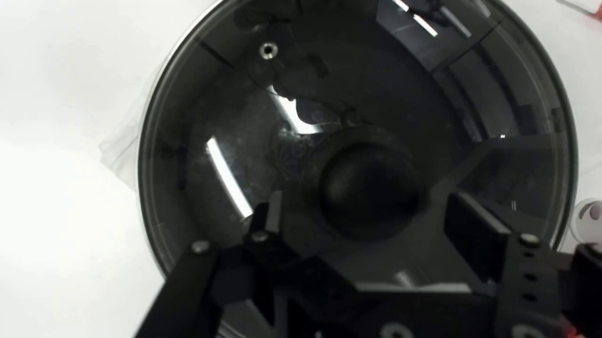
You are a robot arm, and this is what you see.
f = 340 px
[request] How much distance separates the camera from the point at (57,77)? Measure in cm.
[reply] 30.6 cm
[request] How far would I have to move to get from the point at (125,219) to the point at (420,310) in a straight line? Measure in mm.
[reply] 299 mm
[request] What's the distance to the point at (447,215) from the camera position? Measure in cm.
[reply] 16.5 cm
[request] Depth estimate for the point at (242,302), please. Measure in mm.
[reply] 116 mm
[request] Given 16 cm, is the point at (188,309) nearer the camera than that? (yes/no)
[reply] Yes
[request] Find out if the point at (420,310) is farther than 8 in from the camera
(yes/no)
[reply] No
